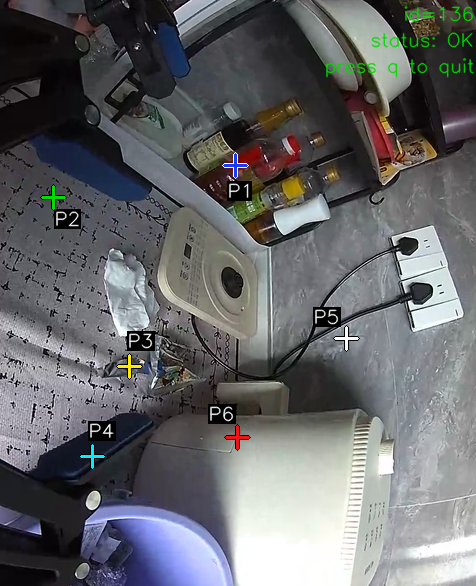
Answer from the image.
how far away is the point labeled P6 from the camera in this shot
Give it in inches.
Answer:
9.5
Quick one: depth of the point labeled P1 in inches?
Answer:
18.5
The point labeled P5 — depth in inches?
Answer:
17.2
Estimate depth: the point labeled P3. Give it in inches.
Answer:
12.2
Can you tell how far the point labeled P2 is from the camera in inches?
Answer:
11.1
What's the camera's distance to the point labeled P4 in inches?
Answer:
2.8
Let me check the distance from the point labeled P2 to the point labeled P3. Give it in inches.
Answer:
8.9
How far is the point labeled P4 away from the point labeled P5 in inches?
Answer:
16.9
